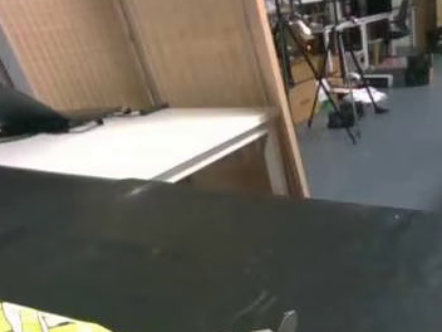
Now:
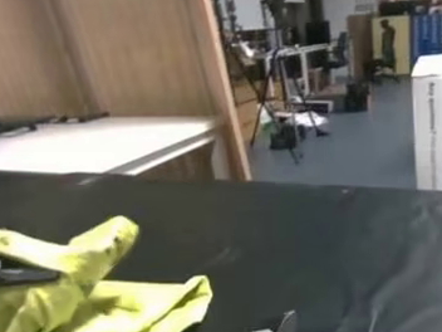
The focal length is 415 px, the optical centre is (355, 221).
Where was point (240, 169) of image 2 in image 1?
[293, 163]
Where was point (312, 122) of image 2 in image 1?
[370, 98]
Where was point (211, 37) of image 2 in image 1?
[262, 27]
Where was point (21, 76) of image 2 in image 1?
[93, 67]
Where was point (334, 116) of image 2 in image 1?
[394, 91]
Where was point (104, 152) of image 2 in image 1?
[159, 152]
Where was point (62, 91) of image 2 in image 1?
[128, 80]
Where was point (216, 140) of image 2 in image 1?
[269, 133]
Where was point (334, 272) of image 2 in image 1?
out of view
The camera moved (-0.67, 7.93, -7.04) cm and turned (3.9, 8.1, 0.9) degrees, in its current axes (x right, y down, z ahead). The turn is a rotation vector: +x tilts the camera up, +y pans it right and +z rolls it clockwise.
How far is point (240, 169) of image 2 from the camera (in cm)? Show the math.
Same point in image 1: (293, 163)
Lens distortion: small
Corrected for the turn = (293, 163) rotated by (-3.9, -8.1, -0.9) degrees = (231, 192)
Disparity in y = 192 − 169 = 23 px
Pixels from centre = 192 − 221 = -29 px
Depth = (focal length × move down − pixels from centre × move ahead) / disparity = (415 × 7.93 − (-29) × (-7.04)) / 23 = (3290.95 − 204.16) / 23 = 3086.79 / 23 = 134.2 cm
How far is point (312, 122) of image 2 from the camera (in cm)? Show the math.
Same point in image 1: (370, 98)
Lens distortion: small
Corrected for the turn = (370, 98) rotated by (-3.9, -8.1, -0.9) degrees = (310, 128)
Disparity in y = 128 − 122 = 6 px, too small to triangulate
Depth ≈ 435.1 cm
